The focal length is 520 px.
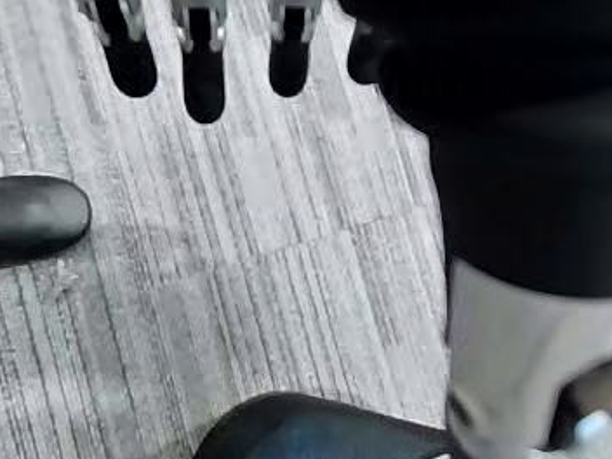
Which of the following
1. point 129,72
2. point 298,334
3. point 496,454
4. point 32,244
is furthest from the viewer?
point 298,334

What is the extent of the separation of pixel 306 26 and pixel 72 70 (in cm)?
34.8

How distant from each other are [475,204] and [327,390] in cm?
45.8

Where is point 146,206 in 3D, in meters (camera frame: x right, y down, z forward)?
(-0.138, -0.021, 0.447)

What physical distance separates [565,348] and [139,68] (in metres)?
0.150

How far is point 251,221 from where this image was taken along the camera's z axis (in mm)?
488

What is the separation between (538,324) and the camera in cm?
6.6

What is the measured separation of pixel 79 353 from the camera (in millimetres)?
408

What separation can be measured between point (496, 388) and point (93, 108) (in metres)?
0.437

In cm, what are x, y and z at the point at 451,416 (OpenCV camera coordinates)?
(2.3, 2.9, 8.7)

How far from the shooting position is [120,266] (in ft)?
1.415

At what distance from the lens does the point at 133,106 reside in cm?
45.2

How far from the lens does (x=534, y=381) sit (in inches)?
2.78

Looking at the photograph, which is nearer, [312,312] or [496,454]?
[496,454]

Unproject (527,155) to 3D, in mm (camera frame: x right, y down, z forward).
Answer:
(22, -8, 54)

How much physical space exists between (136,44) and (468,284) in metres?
0.131

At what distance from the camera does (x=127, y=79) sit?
0.565ft

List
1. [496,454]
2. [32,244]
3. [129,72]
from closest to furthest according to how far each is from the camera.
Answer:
[496,454]
[129,72]
[32,244]

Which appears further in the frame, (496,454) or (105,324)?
(105,324)

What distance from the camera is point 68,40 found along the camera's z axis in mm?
431

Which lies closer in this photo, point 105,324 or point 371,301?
point 105,324

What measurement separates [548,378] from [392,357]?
1.561 feet

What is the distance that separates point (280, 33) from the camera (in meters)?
0.162
